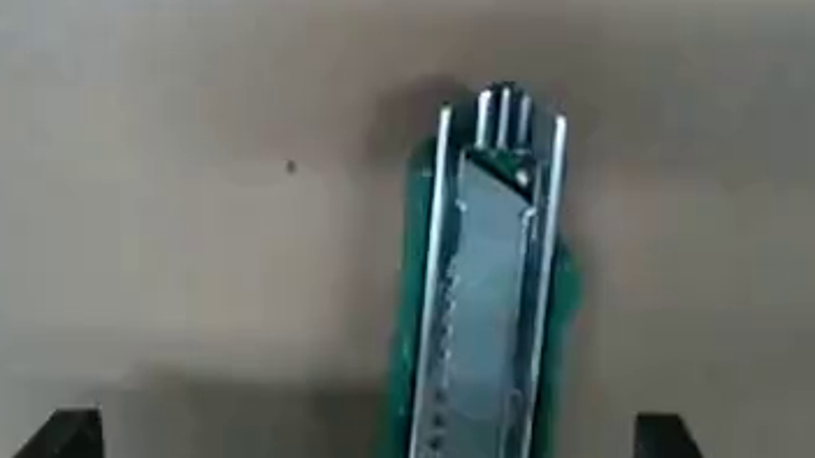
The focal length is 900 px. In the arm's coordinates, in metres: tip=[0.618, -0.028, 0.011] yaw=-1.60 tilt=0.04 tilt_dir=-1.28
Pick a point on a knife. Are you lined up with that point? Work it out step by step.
Knife: at (477, 405)
Going straight down, the gripper lands at: (374, 428)
Gap right in the image ≈ 0.018 m
Gap up in the image ≈ 0.007 m
Image right, in the arm's axes = (cos(yaw), sin(yaw)) = (cos(-1.60), sin(-1.60)) = (-0.029, -1.000)
Image up, in the arm's axes = (-sin(yaw), cos(yaw)) = (1.000, -0.029)
Move = gap right × image right + gap up × image up = 0.018 × (-0.029, -1.000) + 0.007 × (1.000, -0.029) = (0.006, -0.018) m
Target = tip + move = (0.618, -0.028) + (0.006, -0.018) = (0.624, -0.046) m
Length of the move = √(0.006² + (-0.018)²) = 0.019 m
Lined up (within 0.02 m)? 0.019 < 0.02, so yes
